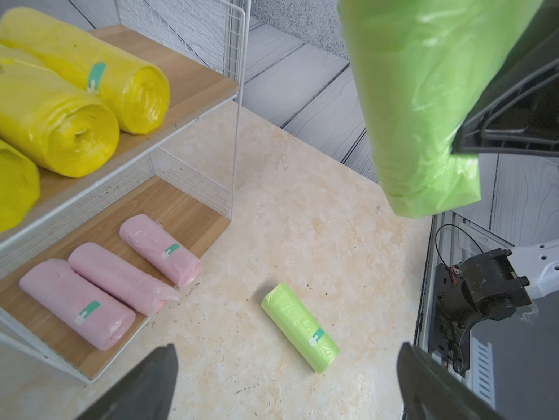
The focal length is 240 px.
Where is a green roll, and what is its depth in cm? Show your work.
Position in the image: (299, 325)
Edges: (288, 339), (314, 316)
Size in the image = sqrt((314 - 288)**2 + (339 - 316)**2) = 35 px
True size ~ 4.9 cm
Depth = focal length * true size / size in the image = 240 * 4.9 / 35 = 33.6 cm
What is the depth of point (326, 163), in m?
0.68
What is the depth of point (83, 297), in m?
0.30
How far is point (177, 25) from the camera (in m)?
0.53
